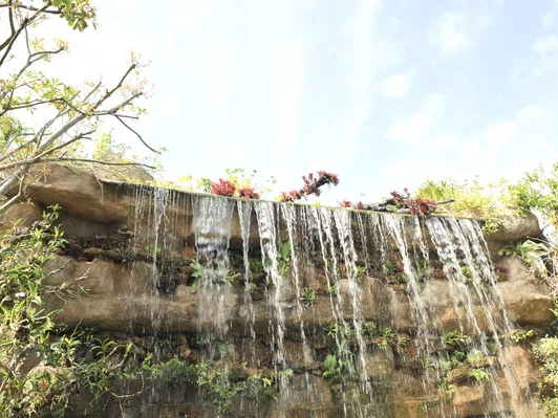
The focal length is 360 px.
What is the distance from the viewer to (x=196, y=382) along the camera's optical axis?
6.78m

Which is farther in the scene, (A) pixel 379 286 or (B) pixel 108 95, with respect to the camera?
(A) pixel 379 286

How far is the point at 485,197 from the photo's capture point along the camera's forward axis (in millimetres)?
10610

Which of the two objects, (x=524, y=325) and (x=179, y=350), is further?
(x=524, y=325)

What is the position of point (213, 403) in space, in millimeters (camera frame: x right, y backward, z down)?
(-1198, -6639, 3572)

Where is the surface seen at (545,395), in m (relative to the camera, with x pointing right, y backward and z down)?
(6.61, -8.91, 4.63)

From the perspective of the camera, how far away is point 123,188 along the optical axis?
24.2ft

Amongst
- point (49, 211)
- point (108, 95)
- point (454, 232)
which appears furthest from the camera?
point (454, 232)

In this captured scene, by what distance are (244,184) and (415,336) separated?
5773mm

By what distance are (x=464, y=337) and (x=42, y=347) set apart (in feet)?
29.7

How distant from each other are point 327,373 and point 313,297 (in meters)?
1.60

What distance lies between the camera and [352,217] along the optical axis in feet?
30.0

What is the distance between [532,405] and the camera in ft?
28.5

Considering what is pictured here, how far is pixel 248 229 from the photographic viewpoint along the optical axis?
8.15m

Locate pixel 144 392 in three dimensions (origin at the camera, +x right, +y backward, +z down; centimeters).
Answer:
(-240, -648, 328)

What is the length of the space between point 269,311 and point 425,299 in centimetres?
413

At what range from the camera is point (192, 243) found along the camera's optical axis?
800 cm

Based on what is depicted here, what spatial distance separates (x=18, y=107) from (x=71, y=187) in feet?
9.32

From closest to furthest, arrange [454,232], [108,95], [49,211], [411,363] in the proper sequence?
[108,95] < [49,211] < [411,363] < [454,232]

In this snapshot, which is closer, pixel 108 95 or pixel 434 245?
pixel 108 95

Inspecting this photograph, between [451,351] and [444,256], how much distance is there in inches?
96.7

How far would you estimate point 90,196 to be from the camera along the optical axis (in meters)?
6.96

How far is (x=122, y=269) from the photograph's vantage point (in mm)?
7078
